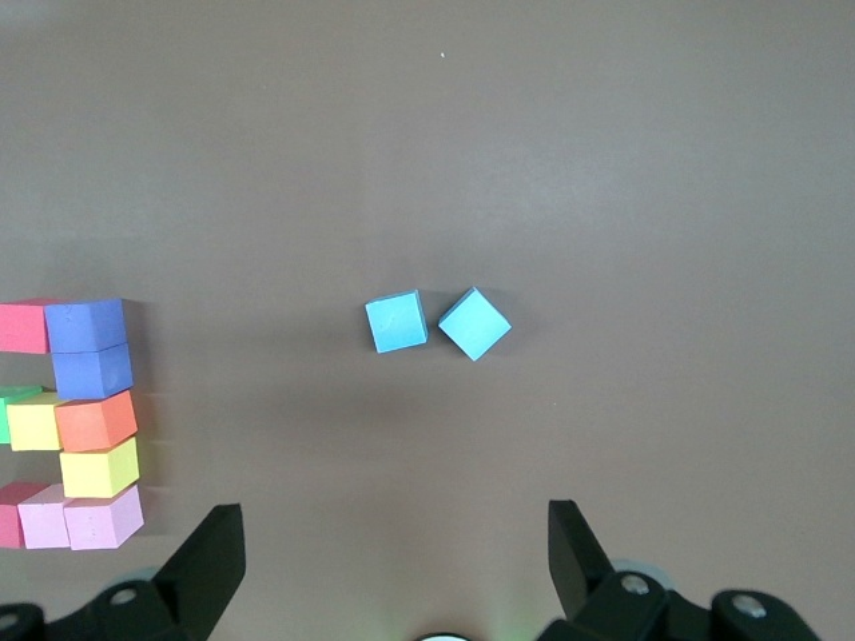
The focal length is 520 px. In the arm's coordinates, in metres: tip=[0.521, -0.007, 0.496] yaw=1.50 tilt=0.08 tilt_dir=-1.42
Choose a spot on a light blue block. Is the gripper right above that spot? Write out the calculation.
Light blue block: at (473, 323)
Where the gripper would land: (448, 322)
Gap right in the image ≈ 0.029 m
Gap up in the image ≈ -0.002 m
Image right, in the arm's axes = (cos(yaw), sin(yaw)) = (cos(1.50), sin(1.50)) = (0.071, 0.997)
Image up, in the arm's axes = (-sin(yaw), cos(yaw)) = (-0.997, 0.071)
Move = gap right · image right + gap up · image up = 0.029 · (0.071, 0.997) + (-0.002) · (-0.997, 0.071) = (0.004, 0.029) m
New position = tip + move = (0.521, -0.007) + (0.004, 0.029) = (0.525, 0.022) m
Distance to move = √(0.004² + 0.029²) = 0.029 m
Lined up (within 0.02 m)? 0.029 ≥ 0.02, so no
